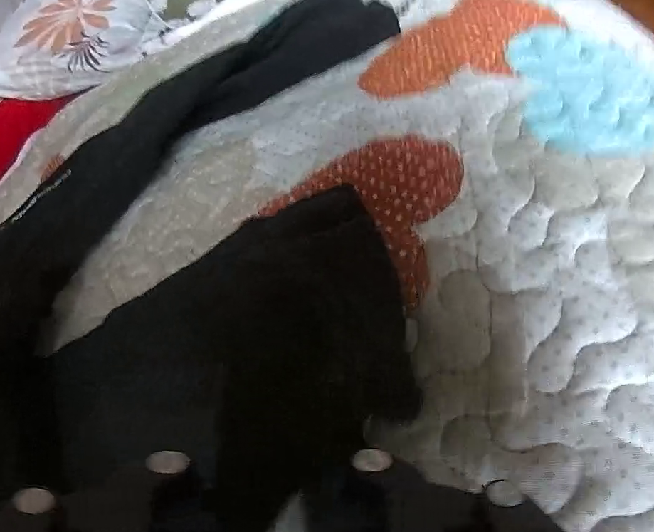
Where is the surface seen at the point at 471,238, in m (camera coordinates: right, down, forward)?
(0.046, -0.008, 0.134)

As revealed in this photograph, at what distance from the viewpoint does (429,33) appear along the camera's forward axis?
209mm

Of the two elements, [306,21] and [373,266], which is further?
[306,21]

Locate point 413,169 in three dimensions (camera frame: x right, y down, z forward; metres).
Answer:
(0.033, -0.036, 0.160)

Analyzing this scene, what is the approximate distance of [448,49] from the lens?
0.192 m

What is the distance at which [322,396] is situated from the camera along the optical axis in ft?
0.408

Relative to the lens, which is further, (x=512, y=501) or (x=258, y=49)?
(x=258, y=49)

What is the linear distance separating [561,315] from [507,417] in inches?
1.25

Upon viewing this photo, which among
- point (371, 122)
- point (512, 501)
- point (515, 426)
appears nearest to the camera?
point (512, 501)

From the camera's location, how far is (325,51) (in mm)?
226

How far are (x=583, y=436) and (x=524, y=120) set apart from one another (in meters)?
0.112

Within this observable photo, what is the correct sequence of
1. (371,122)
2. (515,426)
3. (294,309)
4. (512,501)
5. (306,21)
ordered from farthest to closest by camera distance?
1. (306,21)
2. (371,122)
3. (294,309)
4. (515,426)
5. (512,501)

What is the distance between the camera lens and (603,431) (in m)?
0.087

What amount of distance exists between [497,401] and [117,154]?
0.241 m

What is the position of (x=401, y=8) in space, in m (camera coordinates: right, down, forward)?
(0.053, -0.161, 0.243)

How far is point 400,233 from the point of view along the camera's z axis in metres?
0.147

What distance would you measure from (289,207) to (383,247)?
46 mm

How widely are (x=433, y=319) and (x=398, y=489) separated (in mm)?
56

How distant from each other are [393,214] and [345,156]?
4.2 cm

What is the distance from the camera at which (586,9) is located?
0.182 m

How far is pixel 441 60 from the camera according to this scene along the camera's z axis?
0.623 feet

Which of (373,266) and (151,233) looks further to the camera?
(151,233)

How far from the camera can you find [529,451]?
94 millimetres
